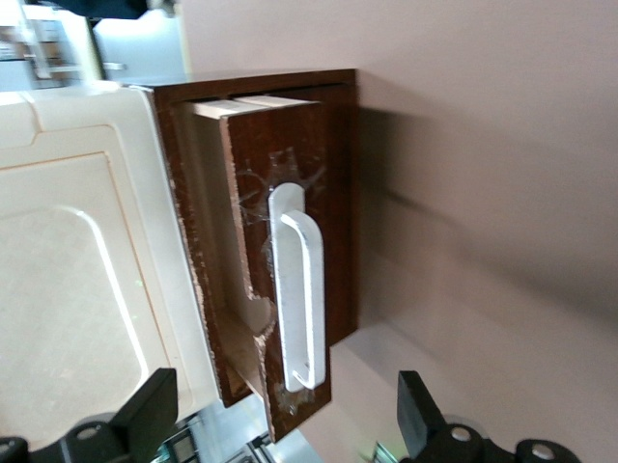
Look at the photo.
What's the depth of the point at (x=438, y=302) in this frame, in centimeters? 40.2 centimeters
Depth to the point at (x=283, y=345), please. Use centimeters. 33.0 centimeters
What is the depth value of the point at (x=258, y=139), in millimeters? 252 millimeters
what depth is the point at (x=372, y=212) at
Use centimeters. 44.1 centimeters
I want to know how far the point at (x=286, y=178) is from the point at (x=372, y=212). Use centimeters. 18.7 centimeters
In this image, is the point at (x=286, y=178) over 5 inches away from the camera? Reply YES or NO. YES
